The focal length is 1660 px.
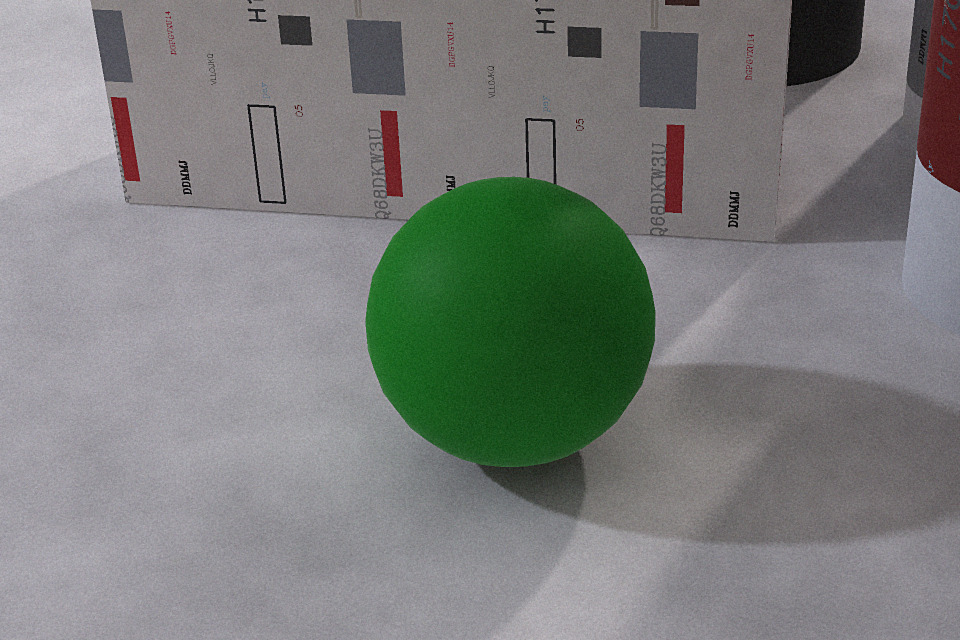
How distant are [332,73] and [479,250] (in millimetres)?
136

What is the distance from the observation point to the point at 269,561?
367 millimetres

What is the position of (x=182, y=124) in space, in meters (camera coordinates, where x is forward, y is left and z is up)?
(0.490, 0.088, 0.058)

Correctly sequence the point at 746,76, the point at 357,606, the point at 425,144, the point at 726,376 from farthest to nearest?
the point at 425,144, the point at 746,76, the point at 726,376, the point at 357,606

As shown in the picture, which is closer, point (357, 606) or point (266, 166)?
point (357, 606)

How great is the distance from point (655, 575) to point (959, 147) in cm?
13.6

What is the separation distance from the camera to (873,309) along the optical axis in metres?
0.44

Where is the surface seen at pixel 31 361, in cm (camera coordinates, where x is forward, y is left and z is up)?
(43.8, 11.8, -1.1)

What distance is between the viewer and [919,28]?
51.0 cm

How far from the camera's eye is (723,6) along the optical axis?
439 millimetres

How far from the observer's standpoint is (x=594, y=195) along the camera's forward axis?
0.48 metres

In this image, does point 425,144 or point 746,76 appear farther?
point 425,144

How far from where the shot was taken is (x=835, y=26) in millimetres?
559

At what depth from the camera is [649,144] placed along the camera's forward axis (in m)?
0.47

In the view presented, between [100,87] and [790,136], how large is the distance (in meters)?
0.24

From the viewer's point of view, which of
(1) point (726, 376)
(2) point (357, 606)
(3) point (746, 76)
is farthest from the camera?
(3) point (746, 76)

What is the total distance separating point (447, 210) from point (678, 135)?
118 millimetres

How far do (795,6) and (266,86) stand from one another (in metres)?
0.18

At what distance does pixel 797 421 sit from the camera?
403 millimetres

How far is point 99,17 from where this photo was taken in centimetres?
47.6

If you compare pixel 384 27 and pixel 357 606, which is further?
pixel 384 27

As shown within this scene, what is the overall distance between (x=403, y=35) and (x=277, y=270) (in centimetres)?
7.5

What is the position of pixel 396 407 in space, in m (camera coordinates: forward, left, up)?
(0.375, 0.019, -0.020)
